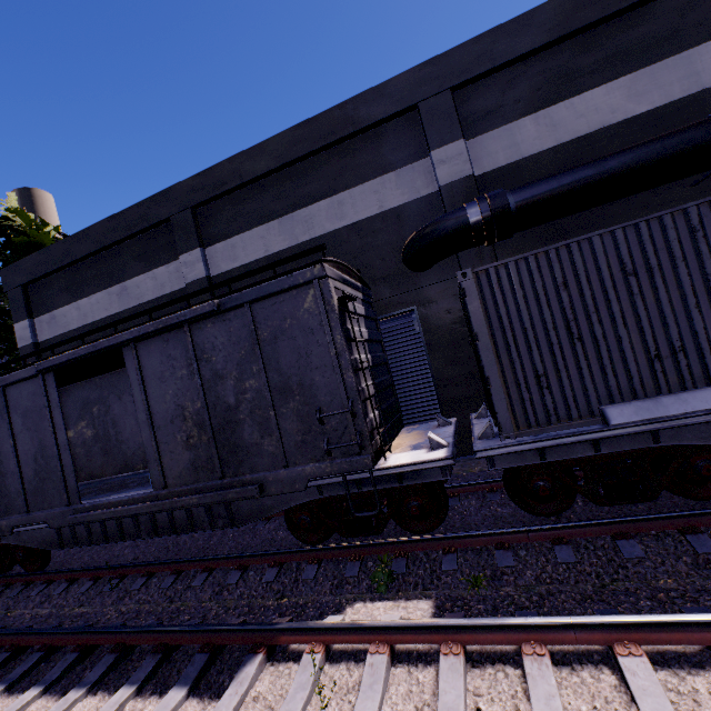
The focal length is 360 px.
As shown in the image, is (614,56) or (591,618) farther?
(614,56)

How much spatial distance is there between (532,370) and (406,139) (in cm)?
836

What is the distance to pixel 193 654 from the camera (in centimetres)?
462

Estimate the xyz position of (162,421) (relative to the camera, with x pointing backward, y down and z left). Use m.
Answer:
(-6.82, 1.27, 3.70)

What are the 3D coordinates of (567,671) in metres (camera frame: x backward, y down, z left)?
(-3.20, 2.84, -1.90)

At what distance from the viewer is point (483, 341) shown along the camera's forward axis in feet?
17.6

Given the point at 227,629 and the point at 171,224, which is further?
the point at 171,224

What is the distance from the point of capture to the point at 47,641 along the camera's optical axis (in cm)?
550

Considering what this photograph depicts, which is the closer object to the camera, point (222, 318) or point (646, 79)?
point (222, 318)

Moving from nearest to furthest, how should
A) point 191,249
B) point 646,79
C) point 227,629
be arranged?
1. point 227,629
2. point 646,79
3. point 191,249

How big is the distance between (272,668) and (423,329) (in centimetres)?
820

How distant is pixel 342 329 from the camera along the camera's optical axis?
18.9 feet

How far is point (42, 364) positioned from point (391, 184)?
9.76 metres

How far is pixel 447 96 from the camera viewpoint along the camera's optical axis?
980cm

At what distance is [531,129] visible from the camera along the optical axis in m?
9.41

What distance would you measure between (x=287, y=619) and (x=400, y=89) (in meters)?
12.5

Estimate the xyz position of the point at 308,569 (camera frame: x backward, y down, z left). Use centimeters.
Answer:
(-598, 360, 79)

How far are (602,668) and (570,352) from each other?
3.55 meters

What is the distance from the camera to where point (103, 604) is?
6.79 metres

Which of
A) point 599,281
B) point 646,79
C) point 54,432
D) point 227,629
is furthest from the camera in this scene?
point 646,79

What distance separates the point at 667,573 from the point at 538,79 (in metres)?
11.1

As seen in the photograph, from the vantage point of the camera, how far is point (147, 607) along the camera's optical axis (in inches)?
250

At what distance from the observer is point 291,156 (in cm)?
1115
